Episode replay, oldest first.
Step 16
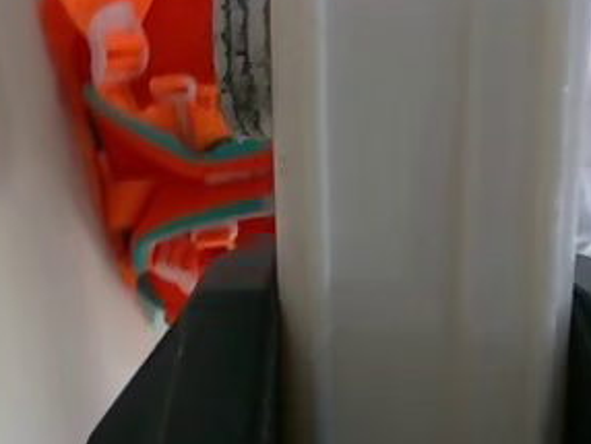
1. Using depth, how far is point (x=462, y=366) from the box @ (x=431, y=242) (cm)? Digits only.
1.1
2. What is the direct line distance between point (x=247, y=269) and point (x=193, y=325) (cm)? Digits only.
1.0
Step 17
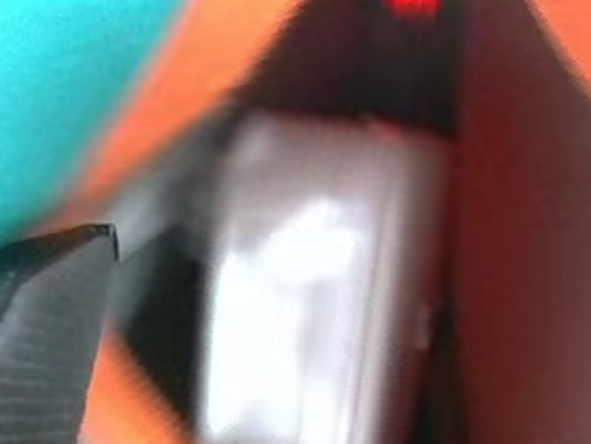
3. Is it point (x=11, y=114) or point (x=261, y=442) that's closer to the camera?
point (x=11, y=114)
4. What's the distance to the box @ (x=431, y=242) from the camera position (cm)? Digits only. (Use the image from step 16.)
6.7
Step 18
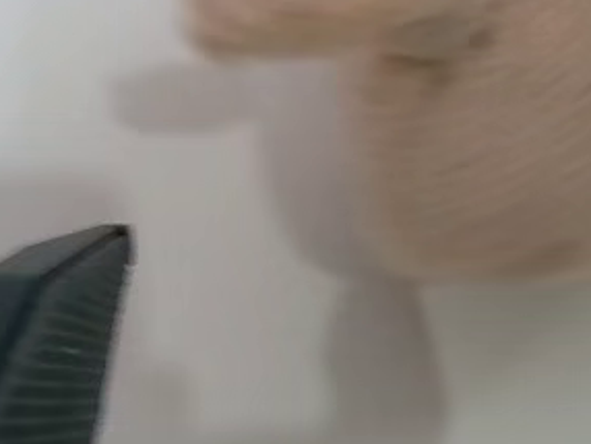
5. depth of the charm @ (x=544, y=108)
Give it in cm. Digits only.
11.6
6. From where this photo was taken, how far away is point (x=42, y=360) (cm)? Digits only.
7.4
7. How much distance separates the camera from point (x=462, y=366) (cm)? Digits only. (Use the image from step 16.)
6.8
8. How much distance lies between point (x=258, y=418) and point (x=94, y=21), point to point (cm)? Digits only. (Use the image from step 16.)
23.0
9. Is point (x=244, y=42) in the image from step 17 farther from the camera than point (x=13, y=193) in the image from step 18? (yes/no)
no
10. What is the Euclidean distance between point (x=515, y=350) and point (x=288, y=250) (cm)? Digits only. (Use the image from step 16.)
2.1
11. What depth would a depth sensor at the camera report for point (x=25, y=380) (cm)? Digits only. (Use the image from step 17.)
7.3
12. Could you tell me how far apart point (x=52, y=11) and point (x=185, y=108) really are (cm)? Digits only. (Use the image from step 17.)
1.8
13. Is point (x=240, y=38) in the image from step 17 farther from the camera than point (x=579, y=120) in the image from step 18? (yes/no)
no
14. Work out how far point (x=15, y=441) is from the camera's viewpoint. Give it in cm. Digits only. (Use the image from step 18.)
6.9
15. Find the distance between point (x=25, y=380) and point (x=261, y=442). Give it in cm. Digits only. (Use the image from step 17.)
6.4
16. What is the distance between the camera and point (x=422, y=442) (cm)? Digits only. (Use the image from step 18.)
15.4
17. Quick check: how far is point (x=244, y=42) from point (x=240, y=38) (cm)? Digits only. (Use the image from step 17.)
0.1
